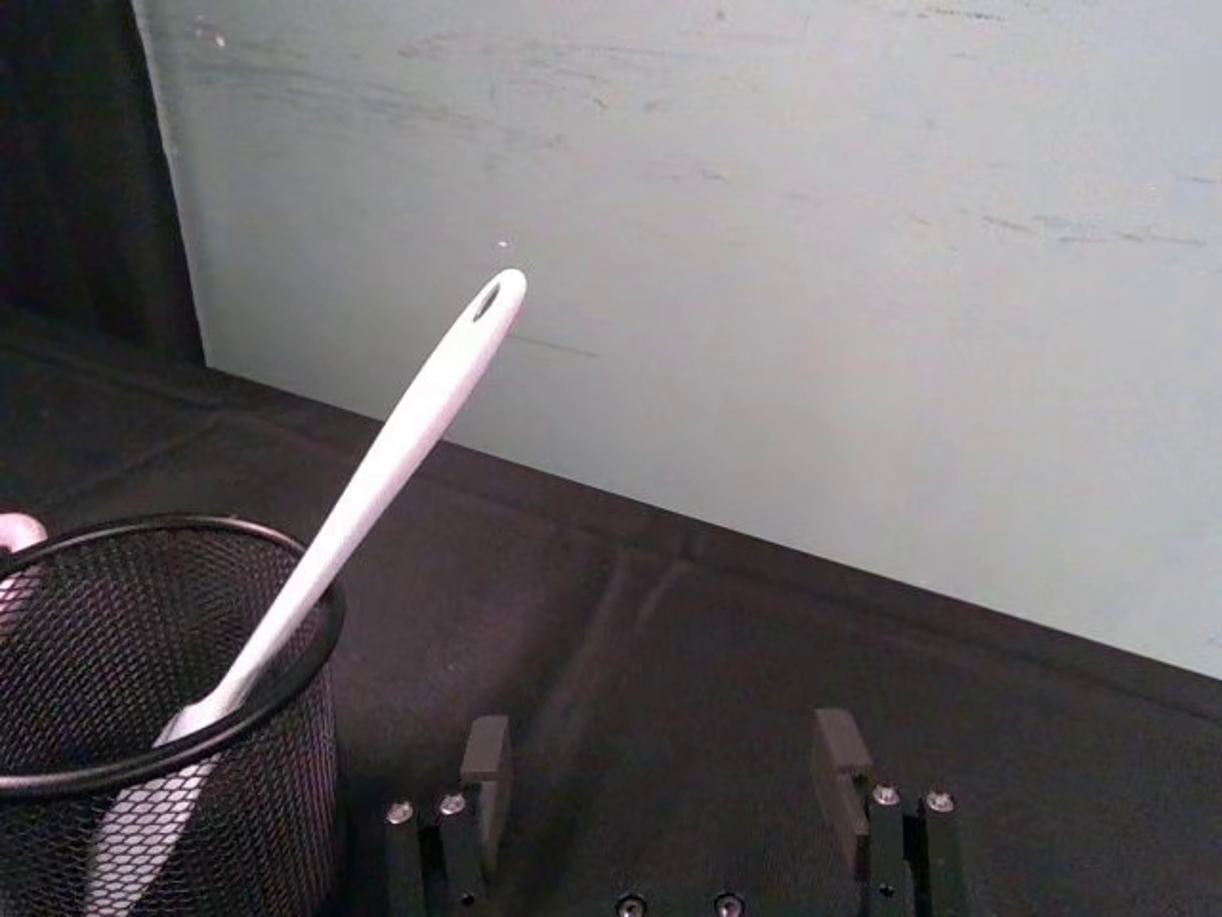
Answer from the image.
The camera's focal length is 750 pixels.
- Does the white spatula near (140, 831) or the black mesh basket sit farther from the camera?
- The black mesh basket.
